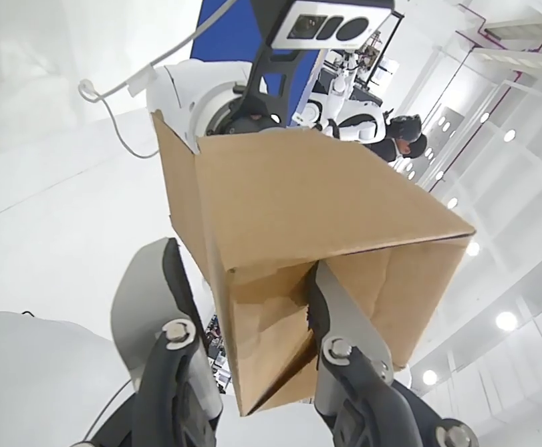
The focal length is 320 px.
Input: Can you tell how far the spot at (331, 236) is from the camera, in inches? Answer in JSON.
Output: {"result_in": 4.0}
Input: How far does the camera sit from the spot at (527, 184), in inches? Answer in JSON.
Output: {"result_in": 223.2}
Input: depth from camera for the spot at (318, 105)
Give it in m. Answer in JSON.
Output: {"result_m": 2.388}
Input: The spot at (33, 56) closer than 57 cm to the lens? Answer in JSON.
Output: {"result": true}
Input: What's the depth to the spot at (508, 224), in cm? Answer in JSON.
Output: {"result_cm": 564.0}
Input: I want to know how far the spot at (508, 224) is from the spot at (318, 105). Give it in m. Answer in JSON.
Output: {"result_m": 5.234}
